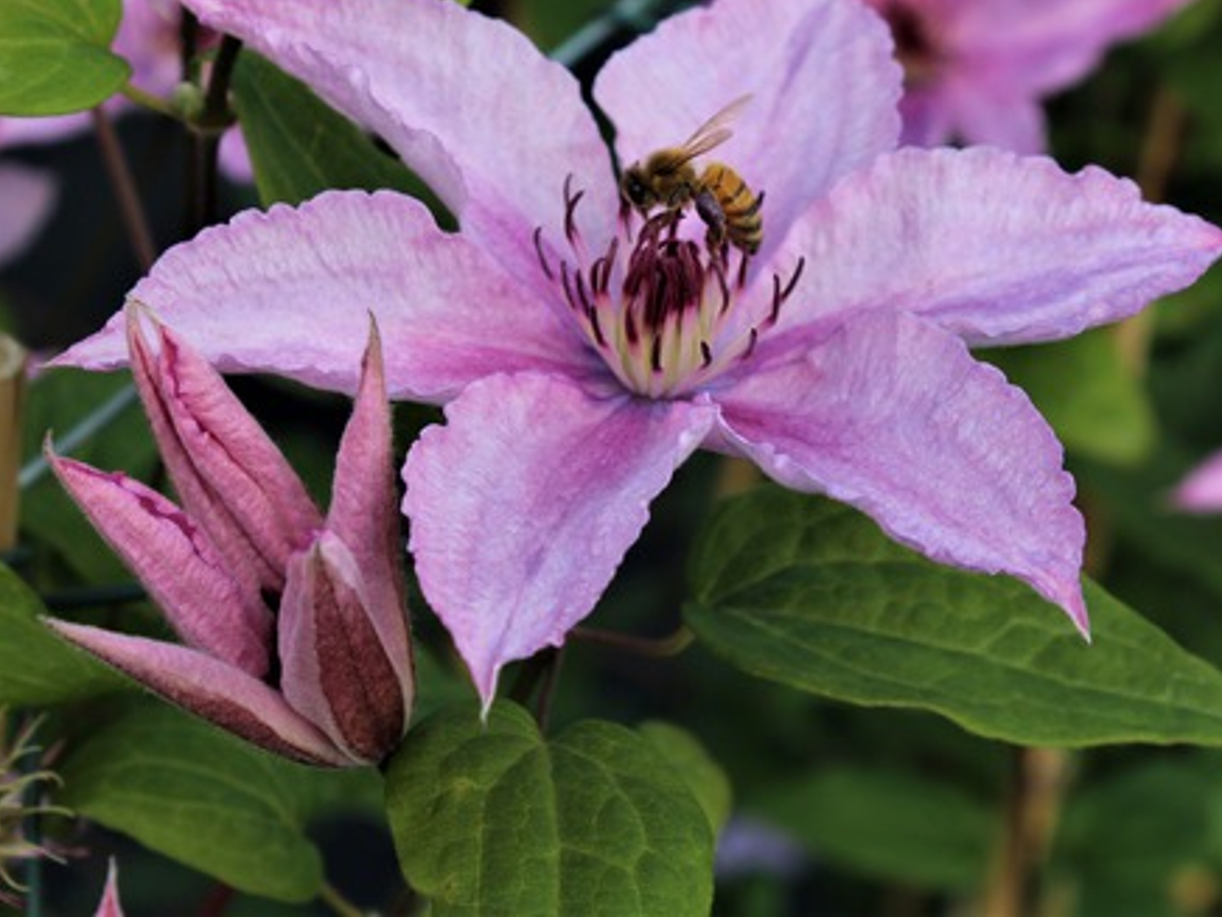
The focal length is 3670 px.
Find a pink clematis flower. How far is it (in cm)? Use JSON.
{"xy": [668, 309], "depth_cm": 34.9}
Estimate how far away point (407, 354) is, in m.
0.338
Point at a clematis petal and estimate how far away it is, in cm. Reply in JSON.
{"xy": [334, 301], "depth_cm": 33.5}
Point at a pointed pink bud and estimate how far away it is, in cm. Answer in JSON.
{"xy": [371, 500], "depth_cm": 32.2}
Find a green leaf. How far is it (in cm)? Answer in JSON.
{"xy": [945, 635], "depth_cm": 35.1}
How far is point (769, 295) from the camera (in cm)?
35.6
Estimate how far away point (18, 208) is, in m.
0.498
